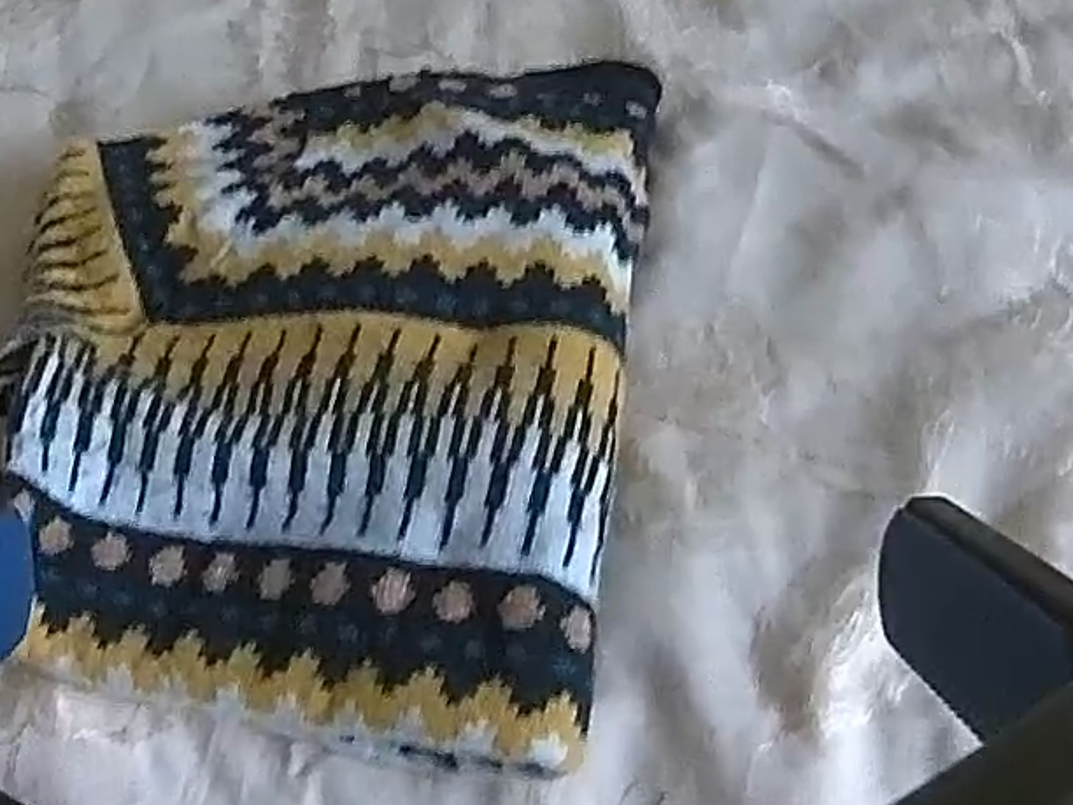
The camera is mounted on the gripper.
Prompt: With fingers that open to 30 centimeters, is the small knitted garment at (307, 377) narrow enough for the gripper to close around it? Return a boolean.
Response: True

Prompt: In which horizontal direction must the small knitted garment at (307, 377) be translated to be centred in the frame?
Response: Right

